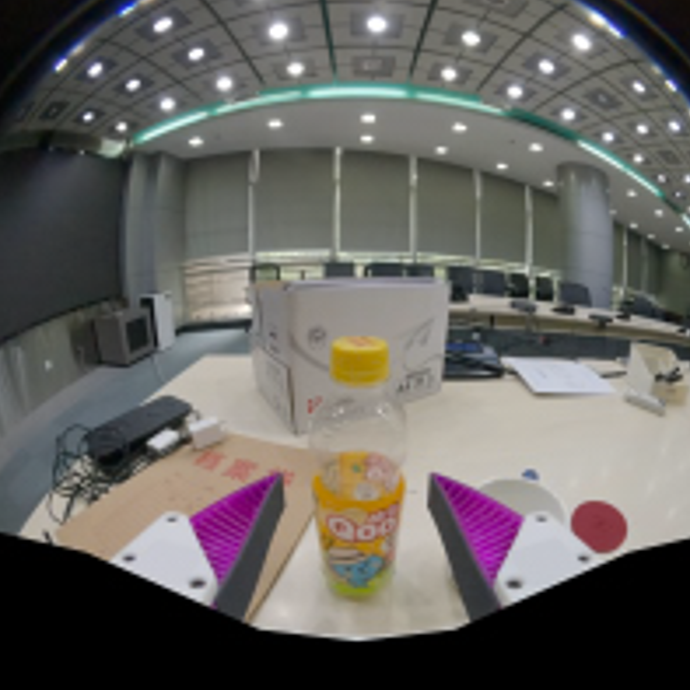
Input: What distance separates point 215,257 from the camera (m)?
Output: Estimated at 4.71 meters.
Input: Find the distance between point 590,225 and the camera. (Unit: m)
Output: Roughly 3.19 meters.
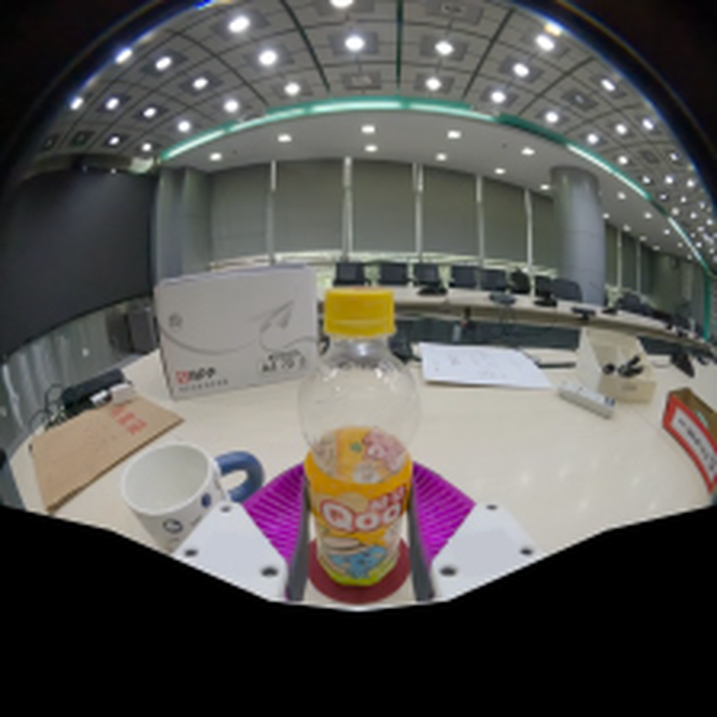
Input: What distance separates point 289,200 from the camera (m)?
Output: Estimated at 4.45 meters.
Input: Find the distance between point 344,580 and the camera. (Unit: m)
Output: Roughly 0.16 meters.
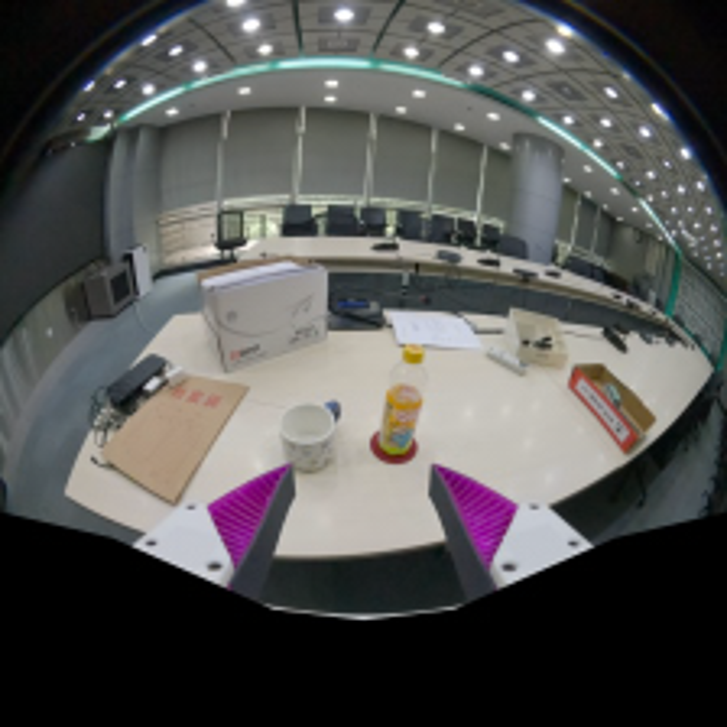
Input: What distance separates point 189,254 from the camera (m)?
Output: Estimated at 4.24 meters.
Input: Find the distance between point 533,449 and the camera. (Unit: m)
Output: Roughly 0.52 meters.
